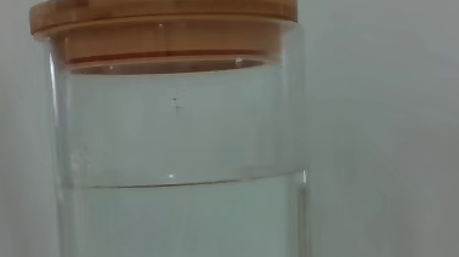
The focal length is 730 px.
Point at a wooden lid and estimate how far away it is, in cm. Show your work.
Position in the image: (52, 16)
Edges: (31, 14), (295, 0)
Size in the image = sqrt((295 - 31)^2 + (14 - 0)^2) = 264 px
True size: about 14.3 cm
Distance from the camera = focal length * true size / size in the image = 730 * 14.3 / 264 = 39.5 cm
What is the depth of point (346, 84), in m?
0.544
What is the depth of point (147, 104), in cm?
38.4
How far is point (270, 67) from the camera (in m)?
0.402
